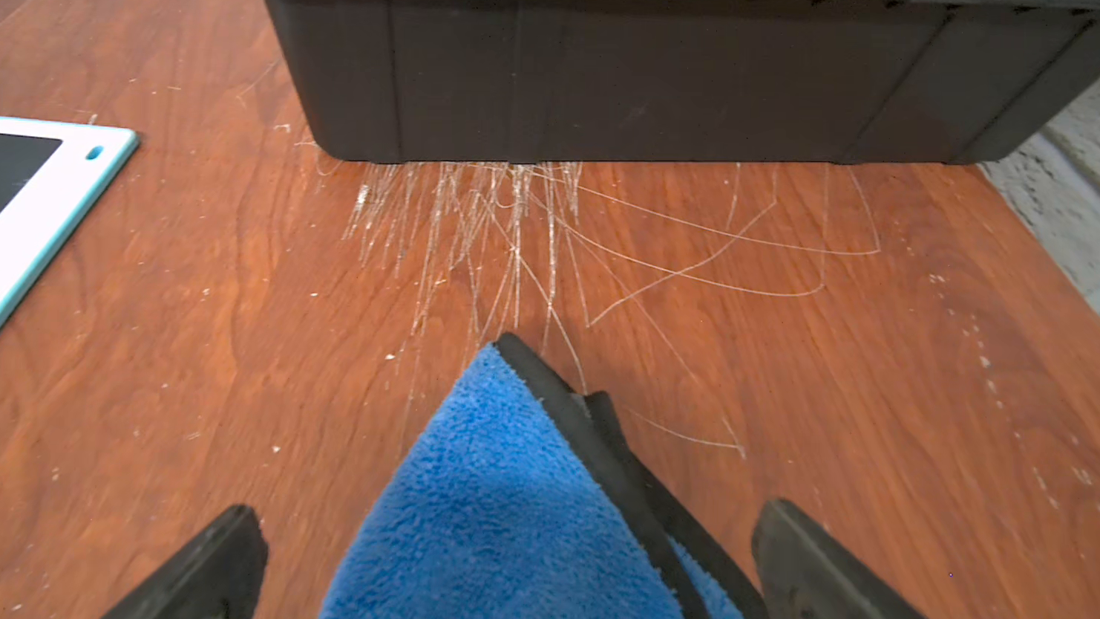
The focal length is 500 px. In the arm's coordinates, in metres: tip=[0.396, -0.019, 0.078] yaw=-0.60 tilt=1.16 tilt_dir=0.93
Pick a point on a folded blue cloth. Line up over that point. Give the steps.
Folded blue cloth: at (465, 582)
Spot straight below the gripper: (503, 581)
Gap right in the picture ≈ -0.010 m
Gap up in the picture ≈ -0.001 m
Picture right, in the arm's axes = (cos(yaw), sin(yaw)) = (cos(-0.60), sin(-0.60)) = (0.825, -0.565)
Picture up, in the arm's axes = (-sin(yaw), cos(yaw)) = (0.565, 0.825)
Move = gap right × picture right + gap up × picture up = -0.010 × (0.825, -0.565) + (-0.001) × (0.565, 0.825) = (-0.009, 0.005) m
Goal = tip + move = (0.396, -0.019) + (-0.009, 0.005) = (0.387, -0.014) m
Length of the move = √((-0.009)² + 0.005²) = 0.010 m
Lined up before moving (within 0.02 m)? 0.010 < 0.02, so yes
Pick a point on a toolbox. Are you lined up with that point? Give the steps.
Toolbox: at (673, 41)
Spot straight below the gripper: (503, 581)
Gap right in the picture ≈ 0.060 m
Gap up in the picture ≈ 0.161 m
Picture right, in the arm's axes = (cos(yaw), sin(yaw)) = (cos(-0.60), sin(-0.60)) = (0.825, -0.565)
Picture up, in the arm's axes = (-sin(yaw), cos(yaw)) = (0.565, 0.825)
Move = gap right × picture right + gap up × picture up = 0.060 × (0.825, -0.565) + 0.161 × (0.565, 0.825) = (0.140, 0.099) m
Goal = tip + move = (0.396, -0.019) + (0.140, 0.099) = (0.536, 0.080) m
Length of the move = √(0.140² + 0.099²) = 0.171 m
Lined up (within 0.02 m)? 0.171 ≥ 0.02, so no
